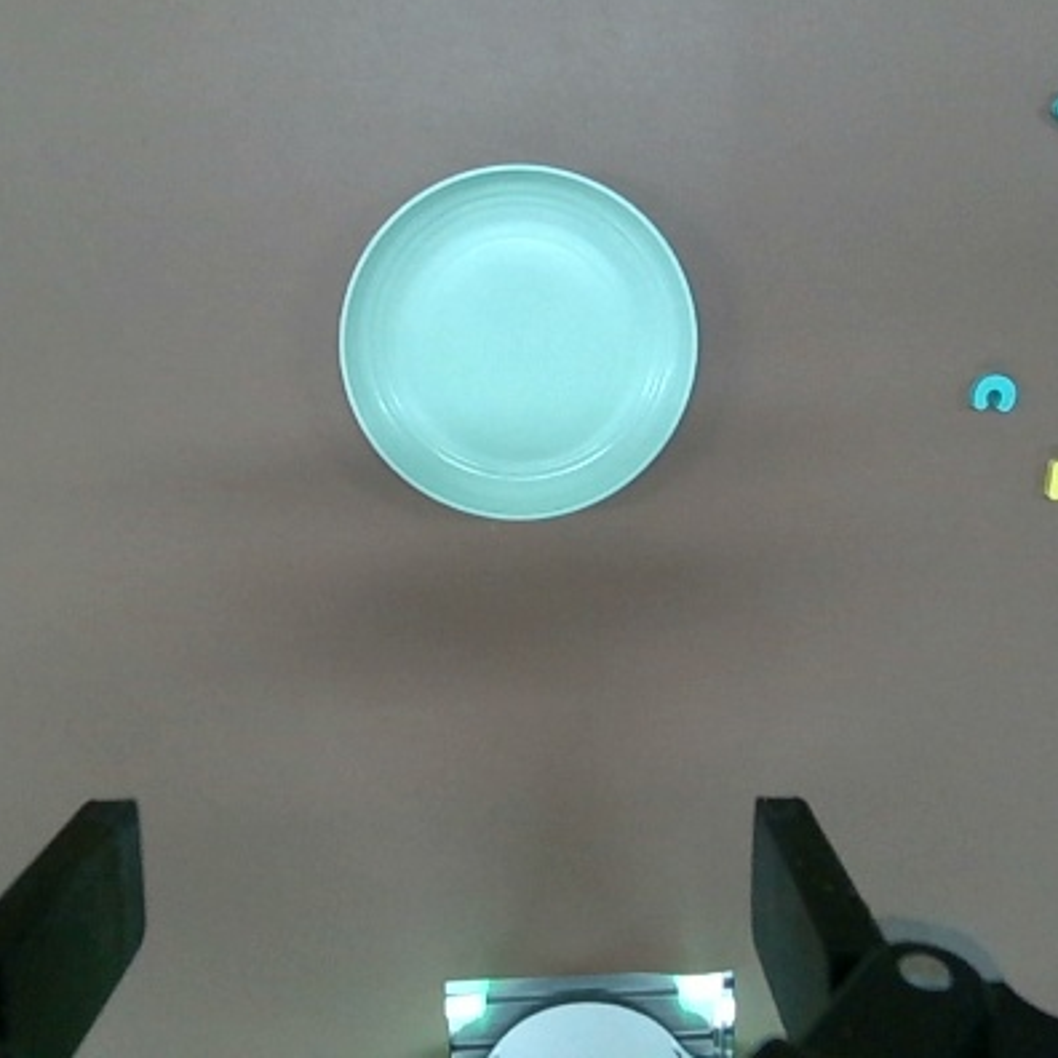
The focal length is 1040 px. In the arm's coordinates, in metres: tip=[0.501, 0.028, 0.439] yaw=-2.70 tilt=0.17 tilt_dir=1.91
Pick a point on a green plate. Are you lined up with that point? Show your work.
Green plate: at (519, 343)
Where the gripper would land: (510, 343)
Error right in the picture ≈ 0.005 m
Error up in the picture ≈ 0.001 m
Picture right, in the arm's axes = (cos(yaw), sin(yaw)) = (cos(-2.70), sin(-2.70)) = (-0.904, -0.427)
Picture up, in the arm's axes = (-sin(yaw), cos(yaw)) = (0.427, -0.904)
Move = error right * picture right + error up * picture up = 0.005 * (-0.904, -0.427) + 0.001 * (0.427, -0.904) = (-0.004, -0.003) m
Target = tip + move = (0.501, 0.028) + (-0.004, -0.003) = (0.497, 0.025) m
Distance to move = sqrt((-0.004)^2 + (-0.003)^2) = 0.005 m
Lined up (within 0.02 m)? 0.005 < 0.02, so yes
